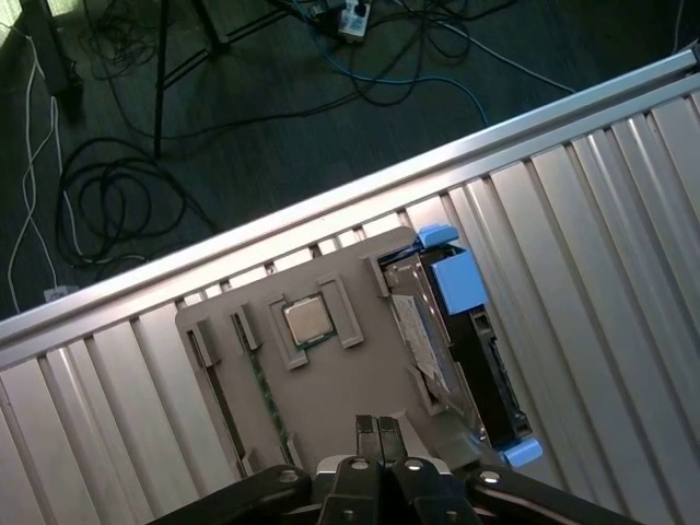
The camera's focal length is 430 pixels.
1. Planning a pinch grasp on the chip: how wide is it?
33mm.
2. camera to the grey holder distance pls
350mm.
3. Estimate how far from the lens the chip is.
342mm.
